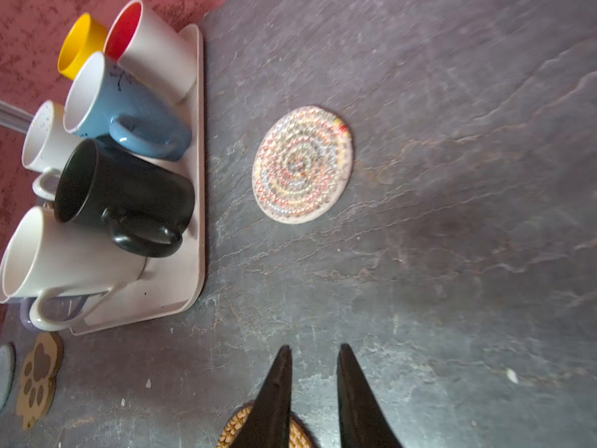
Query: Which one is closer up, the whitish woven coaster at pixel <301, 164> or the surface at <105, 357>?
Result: the whitish woven coaster at pixel <301, 164>
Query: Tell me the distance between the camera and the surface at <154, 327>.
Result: roughly 296mm
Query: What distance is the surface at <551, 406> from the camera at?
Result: roughly 122mm
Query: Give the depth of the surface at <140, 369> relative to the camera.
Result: roughly 294mm
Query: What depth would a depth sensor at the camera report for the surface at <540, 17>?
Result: roughly 155mm
